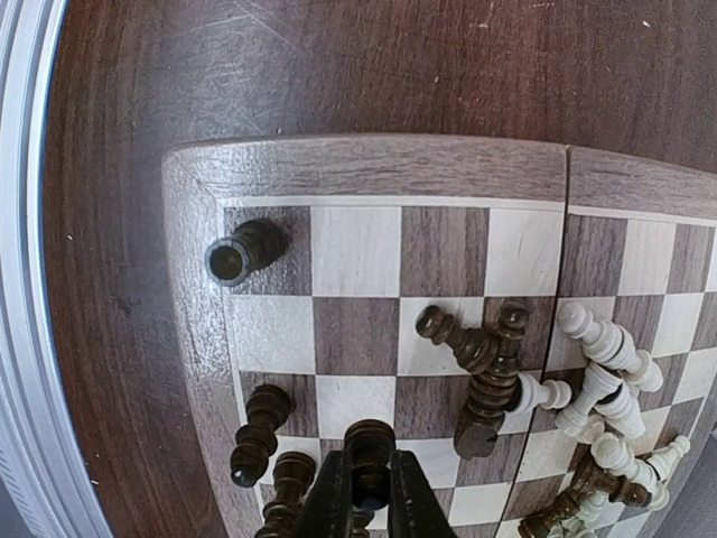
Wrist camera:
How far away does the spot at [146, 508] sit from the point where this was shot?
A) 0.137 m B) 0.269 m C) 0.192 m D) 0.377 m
C
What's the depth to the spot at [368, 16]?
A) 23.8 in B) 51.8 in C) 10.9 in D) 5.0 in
D
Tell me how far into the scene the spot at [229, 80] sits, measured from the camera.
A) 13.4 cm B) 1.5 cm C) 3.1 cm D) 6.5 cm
A
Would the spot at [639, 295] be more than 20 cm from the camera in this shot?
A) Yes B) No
B
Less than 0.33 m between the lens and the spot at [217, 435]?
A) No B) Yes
B
